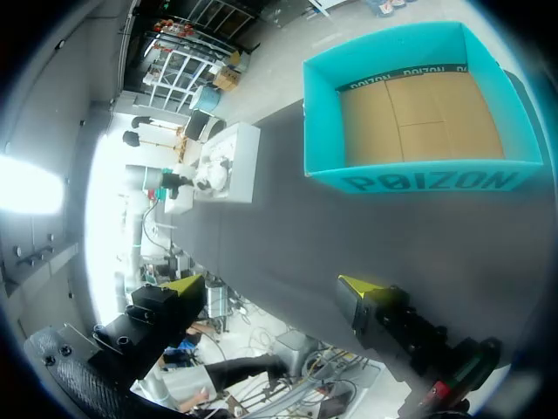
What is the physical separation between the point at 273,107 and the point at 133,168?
1.76 m

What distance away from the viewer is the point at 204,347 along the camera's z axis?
2945mm

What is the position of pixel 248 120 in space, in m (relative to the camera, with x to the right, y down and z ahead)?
(-0.342, -1.221, 2.262)

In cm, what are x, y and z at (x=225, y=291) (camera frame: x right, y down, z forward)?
(-58.9, 99.9, 205.5)

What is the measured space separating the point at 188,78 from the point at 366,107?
437.1cm

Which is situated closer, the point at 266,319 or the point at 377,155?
the point at 377,155

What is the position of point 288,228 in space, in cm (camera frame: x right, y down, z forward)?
(4.2, 5.0, 52.1)

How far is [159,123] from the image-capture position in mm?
3635

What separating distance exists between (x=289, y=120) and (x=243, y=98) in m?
2.45

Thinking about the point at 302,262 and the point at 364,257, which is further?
the point at 302,262

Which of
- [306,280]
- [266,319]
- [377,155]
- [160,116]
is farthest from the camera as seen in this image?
[160,116]

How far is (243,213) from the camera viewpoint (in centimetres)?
69.7

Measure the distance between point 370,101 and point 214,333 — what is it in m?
3.43

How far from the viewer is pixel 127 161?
126.71 inches

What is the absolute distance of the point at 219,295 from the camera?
2.00 m

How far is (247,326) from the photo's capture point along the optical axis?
1880 mm

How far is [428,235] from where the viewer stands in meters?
0.25

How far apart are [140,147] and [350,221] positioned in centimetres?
478.3

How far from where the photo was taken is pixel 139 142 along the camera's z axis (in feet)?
11.13

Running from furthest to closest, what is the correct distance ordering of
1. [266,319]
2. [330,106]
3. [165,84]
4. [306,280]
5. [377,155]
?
[165,84], [266,319], [306,280], [330,106], [377,155]

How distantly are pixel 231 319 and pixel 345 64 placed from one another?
2.68 m

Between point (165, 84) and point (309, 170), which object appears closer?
point (309, 170)

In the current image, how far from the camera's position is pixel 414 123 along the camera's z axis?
26.7cm
